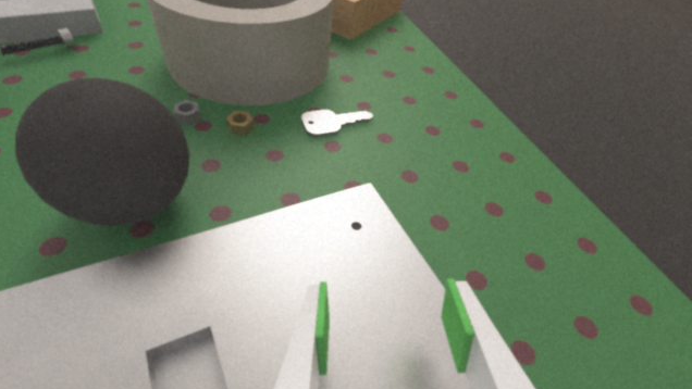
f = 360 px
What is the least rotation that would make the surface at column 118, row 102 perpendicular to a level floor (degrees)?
67
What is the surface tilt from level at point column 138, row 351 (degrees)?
0
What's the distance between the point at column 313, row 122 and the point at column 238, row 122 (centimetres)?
4
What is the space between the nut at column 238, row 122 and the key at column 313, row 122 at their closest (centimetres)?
3
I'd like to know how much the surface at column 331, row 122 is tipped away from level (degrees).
1
